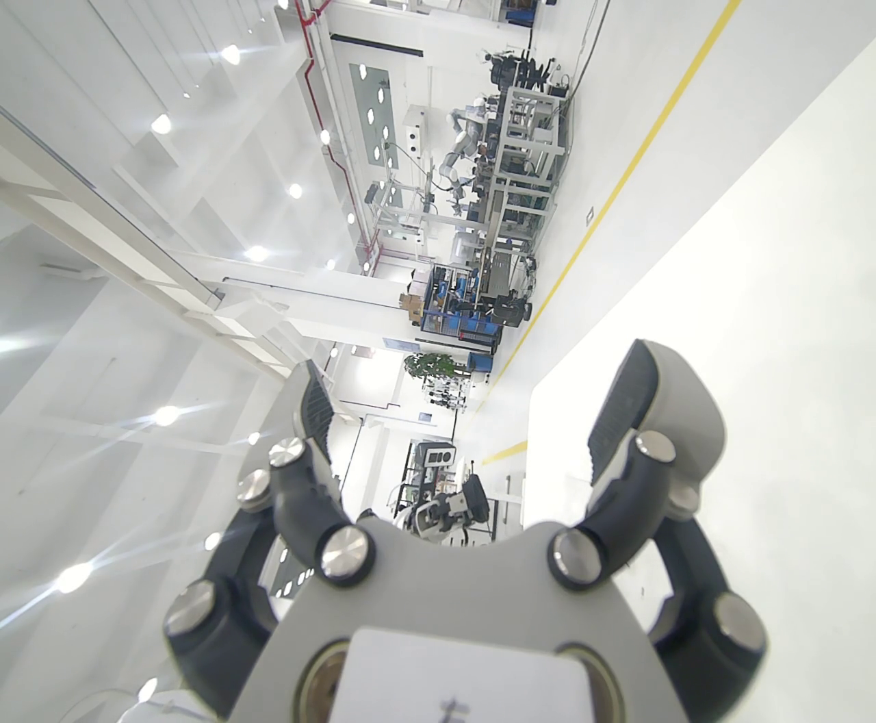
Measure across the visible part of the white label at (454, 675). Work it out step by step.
Physical size: about 3.6 cm
Opposite edges: (342, 675), (586, 675)
Size in the image = 586 - 342 = 244 px
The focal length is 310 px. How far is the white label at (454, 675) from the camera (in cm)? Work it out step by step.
Depth = focal length * physical size / size in the image = 310 * 3.6 / 244 = 4.6 cm
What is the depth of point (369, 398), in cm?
712.6
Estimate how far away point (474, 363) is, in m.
5.651
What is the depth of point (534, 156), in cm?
366.3
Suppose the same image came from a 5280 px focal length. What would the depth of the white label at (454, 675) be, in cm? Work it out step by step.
Depth = focal length * physical size / size in the image = 5280 * 3.6 / 244 = 77.9 cm
